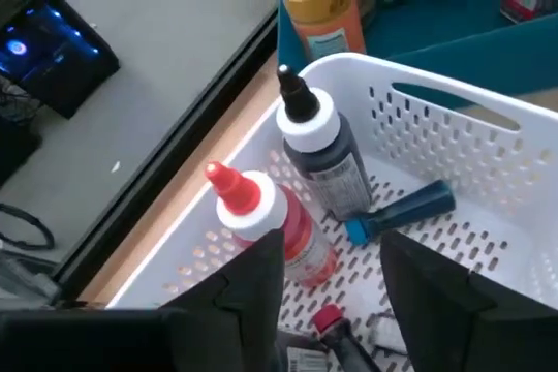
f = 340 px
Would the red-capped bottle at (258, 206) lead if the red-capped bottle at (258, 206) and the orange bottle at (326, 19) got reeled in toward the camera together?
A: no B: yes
B
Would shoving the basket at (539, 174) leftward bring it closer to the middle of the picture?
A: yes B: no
A
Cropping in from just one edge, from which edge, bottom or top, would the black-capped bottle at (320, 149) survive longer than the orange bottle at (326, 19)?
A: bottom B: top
B
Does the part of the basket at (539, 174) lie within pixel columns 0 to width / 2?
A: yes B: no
B
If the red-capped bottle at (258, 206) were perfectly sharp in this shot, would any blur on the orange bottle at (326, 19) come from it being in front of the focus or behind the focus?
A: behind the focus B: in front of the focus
A
